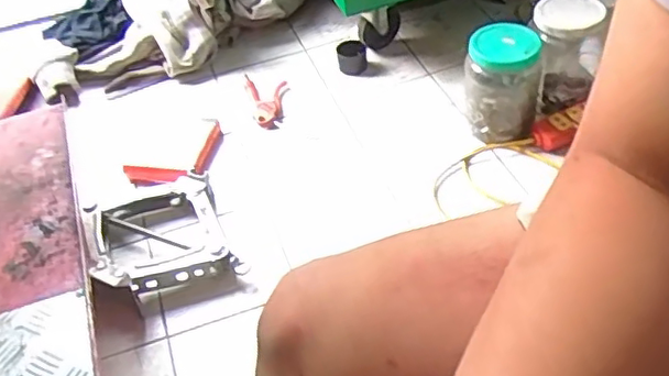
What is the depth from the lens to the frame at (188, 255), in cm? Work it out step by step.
Opposite edges: (88, 268), (225, 236)
Actual size across the view ≈ 21.5 cm
Size in the image = √((225 − 88)² + (268 − 236)²) = 141 px
Focal length ≈ 660 px
Distance = focal length × actual size / size in the image = 660 × 21.5 / 141 = 100.6 cm
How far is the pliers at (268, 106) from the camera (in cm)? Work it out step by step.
Opposite edges: (244, 75), (275, 127)
Actual size across the view ≈ 11.7 cm
Size in the image = √((275 − 244)² + (127 − 75)²) = 61 px
Distance = focal length × actual size / size in the image = 660 × 11.7 / 61 = 126.6 cm
